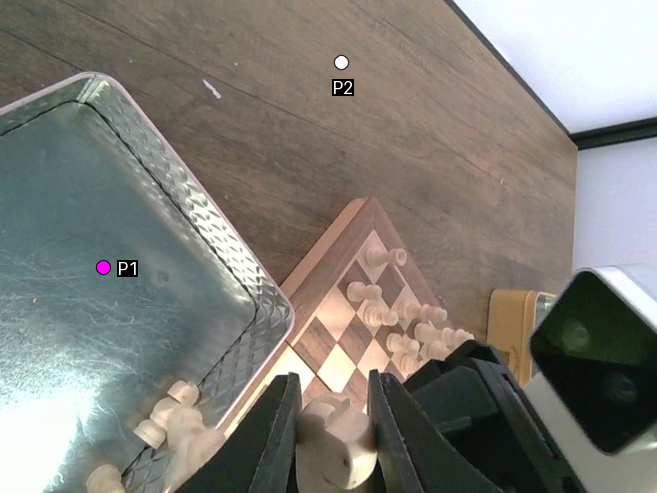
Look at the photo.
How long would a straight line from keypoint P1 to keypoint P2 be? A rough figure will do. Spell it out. Twenty-six centimetres.
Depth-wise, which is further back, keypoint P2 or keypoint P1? Keypoint P2.
